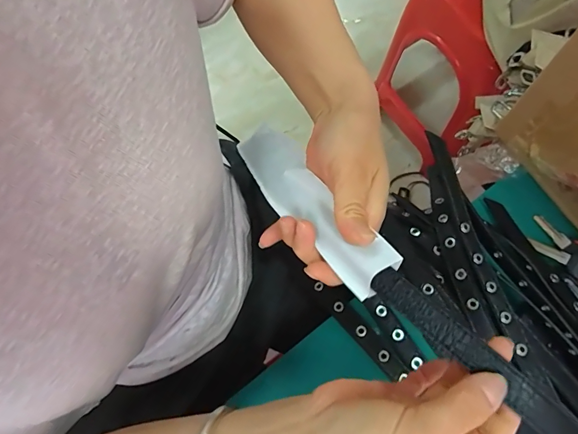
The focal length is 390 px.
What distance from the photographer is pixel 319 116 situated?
296 mm

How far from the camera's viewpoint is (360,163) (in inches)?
9.76

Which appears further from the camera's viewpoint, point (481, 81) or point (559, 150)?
point (481, 81)

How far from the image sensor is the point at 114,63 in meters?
0.21

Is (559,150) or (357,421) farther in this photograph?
(559,150)

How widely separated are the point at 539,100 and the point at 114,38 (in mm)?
340

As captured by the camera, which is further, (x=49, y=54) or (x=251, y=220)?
(x=251, y=220)

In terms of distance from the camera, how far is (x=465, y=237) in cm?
35.7

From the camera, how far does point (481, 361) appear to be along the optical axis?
0.21 metres

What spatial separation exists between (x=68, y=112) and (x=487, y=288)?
13.65 inches

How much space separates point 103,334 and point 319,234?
150mm

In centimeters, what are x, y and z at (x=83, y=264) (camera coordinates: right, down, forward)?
(-11.8, 2.8, 23.4)

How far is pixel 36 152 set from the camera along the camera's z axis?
0.646 ft

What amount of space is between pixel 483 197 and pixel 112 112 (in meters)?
0.35

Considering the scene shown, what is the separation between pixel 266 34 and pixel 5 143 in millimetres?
223

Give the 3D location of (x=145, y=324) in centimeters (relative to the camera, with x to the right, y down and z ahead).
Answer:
(-10.0, 7.6, 28.3)

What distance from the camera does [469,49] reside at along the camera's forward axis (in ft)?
2.45

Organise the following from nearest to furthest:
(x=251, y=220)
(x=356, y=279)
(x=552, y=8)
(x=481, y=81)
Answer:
(x=356, y=279) → (x=251, y=220) → (x=552, y=8) → (x=481, y=81)

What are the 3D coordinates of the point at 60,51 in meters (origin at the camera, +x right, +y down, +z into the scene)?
(-0.107, -0.078, 0.192)

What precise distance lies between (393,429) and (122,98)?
0.23 meters

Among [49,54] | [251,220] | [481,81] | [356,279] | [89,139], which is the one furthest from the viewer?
[481,81]

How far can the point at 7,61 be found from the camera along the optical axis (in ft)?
0.57

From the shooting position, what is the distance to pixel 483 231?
1.167 feet
